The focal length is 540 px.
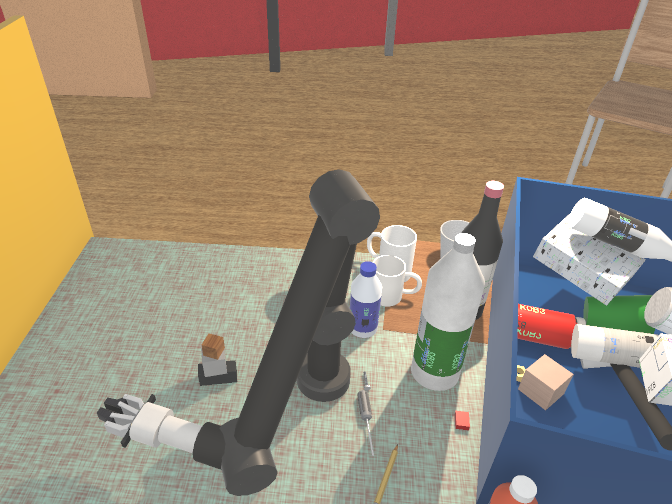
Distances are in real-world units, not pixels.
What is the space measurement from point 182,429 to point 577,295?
0.857m

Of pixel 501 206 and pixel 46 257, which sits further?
pixel 501 206

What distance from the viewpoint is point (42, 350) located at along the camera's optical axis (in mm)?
1026

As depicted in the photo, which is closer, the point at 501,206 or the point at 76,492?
the point at 76,492

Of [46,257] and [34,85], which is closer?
[34,85]

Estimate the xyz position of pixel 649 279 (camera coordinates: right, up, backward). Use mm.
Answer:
(663, -59, -1208)

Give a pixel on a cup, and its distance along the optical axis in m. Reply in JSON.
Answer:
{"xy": [618, 313], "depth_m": 1.031}

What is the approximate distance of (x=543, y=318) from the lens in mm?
1048

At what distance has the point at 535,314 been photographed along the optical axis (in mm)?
1053

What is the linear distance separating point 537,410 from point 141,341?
0.742m

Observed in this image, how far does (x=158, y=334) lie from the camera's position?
107.0cm

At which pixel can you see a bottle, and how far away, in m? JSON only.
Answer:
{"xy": [366, 300], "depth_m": 1.019}

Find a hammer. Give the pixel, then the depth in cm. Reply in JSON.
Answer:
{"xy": [642, 404], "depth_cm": 85.1}

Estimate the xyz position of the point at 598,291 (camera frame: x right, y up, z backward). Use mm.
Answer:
(479, -73, -1037)

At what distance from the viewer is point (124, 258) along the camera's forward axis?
1.246 metres

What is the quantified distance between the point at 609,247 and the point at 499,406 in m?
0.446

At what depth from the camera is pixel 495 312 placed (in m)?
1.060

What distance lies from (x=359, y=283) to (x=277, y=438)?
0.309 meters

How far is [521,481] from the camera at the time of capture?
709mm

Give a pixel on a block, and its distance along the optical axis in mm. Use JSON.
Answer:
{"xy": [462, 420], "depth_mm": 935}

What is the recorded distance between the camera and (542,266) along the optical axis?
1257 millimetres
